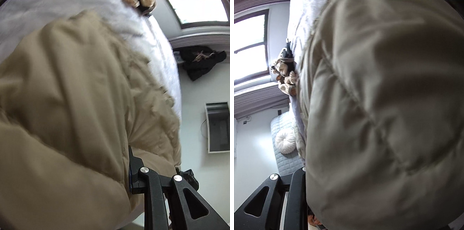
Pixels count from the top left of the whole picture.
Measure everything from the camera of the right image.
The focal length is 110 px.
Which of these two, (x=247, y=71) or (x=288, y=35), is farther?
(x=247, y=71)

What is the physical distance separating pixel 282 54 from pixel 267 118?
5.416ft

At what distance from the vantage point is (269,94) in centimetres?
173.2

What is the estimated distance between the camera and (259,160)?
1.265 metres

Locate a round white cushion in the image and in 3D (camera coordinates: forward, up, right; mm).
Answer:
(284,141), at (1326, -373, -914)

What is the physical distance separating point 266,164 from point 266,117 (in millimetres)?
1059

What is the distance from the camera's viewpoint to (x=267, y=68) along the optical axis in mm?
1548

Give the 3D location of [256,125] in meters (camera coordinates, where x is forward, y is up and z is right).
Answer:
(1.644, -0.187, -1.909)

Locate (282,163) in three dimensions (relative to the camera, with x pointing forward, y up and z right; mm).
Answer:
(1263, -714, -969)

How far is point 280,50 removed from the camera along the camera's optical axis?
136.3 centimetres

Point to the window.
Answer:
[241, 51]

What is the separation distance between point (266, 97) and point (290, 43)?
62.62 inches

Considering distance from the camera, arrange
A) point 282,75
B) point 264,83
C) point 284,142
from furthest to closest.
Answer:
point 264,83 > point 284,142 > point 282,75

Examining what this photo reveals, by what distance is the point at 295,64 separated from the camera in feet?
2.315

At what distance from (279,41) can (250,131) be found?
5.986 ft

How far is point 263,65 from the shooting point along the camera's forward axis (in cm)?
148.9

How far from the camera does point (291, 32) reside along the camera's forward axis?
638 mm

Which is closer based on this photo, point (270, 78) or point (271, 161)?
point (271, 161)

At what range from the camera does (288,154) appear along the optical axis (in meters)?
1.340
